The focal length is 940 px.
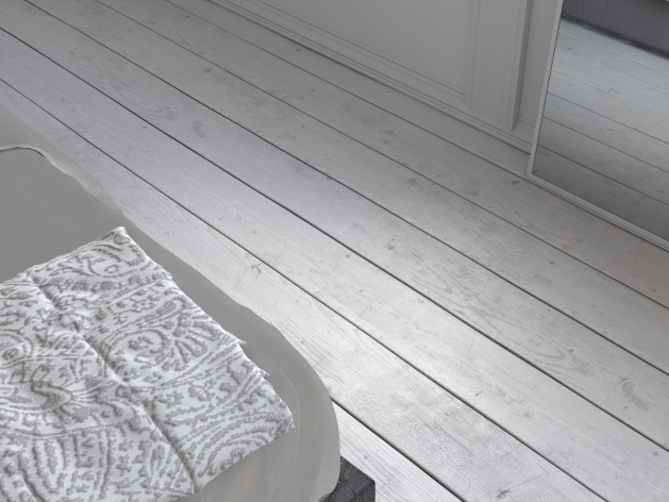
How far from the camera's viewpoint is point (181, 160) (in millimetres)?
2482

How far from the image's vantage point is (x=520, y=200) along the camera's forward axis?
231 centimetres

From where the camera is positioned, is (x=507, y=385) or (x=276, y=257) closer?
(x=507, y=385)

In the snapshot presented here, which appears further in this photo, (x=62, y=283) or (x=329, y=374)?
(x=329, y=374)

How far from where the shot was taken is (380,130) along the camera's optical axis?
2.58 metres

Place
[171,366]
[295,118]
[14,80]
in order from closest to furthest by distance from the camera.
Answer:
[171,366] < [295,118] < [14,80]

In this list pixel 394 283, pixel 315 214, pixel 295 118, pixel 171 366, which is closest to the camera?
pixel 171 366

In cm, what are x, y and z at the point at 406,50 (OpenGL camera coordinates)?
(21, 58, -271)

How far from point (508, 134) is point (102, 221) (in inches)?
56.3

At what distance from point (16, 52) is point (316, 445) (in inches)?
87.9

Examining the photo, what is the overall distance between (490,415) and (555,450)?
0.14m

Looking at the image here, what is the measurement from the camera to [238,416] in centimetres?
104

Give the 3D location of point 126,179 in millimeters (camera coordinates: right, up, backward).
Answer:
(-529, 182, -2415)

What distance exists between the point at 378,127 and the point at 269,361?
1.54 m

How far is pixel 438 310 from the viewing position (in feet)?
6.56

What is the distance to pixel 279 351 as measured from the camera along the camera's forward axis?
45.8 inches

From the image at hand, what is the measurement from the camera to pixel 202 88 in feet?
9.13

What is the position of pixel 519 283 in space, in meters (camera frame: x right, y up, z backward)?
(0.41, -0.07, -2.07)

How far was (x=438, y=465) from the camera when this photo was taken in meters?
1.68

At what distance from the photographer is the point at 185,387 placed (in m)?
1.04

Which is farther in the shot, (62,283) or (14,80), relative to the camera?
(14,80)

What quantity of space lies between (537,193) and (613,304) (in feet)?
1.41

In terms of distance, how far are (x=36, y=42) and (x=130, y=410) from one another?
7.58ft
